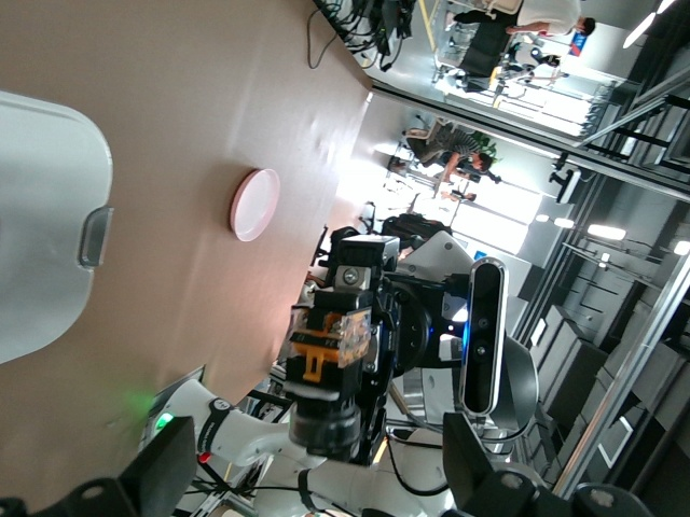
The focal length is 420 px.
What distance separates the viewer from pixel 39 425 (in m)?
0.663

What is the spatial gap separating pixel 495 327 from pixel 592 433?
1.284 meters

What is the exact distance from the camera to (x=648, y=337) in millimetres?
1214

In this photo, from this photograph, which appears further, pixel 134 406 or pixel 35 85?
pixel 134 406

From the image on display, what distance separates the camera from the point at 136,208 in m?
0.676

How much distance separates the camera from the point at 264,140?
3.208 ft

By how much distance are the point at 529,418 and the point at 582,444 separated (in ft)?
3.774

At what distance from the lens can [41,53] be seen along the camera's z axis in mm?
458

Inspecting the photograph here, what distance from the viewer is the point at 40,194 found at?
0.362 m

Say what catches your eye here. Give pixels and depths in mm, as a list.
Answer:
- switch (323, 351): 202 mm
- box (44, 238): 382 mm

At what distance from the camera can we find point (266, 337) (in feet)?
5.068

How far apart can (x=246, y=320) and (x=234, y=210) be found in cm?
46.1

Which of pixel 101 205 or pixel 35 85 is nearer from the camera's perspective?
pixel 101 205

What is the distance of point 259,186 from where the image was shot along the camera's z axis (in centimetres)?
99.6

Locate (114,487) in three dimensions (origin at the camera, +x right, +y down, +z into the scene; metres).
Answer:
(-0.059, 0.057, 0.105)

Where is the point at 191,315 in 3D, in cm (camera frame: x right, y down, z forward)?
(-36.6, 12.1, 97.3)

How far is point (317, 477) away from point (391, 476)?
17.0 cm

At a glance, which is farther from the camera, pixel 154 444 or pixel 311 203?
pixel 311 203
